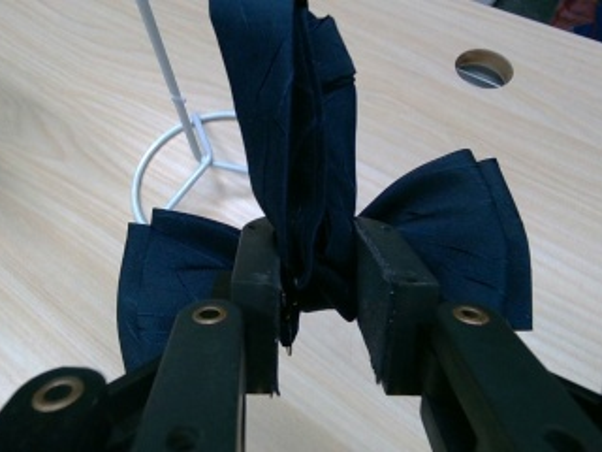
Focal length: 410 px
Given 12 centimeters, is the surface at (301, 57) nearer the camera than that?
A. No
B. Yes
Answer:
B.
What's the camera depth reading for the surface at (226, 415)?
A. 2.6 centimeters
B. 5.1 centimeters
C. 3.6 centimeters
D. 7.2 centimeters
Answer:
B.
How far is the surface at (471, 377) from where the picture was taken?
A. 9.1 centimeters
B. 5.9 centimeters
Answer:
B.
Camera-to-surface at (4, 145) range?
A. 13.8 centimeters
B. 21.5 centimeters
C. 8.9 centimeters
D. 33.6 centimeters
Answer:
D.
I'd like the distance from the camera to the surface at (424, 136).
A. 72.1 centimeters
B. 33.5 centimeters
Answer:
B.
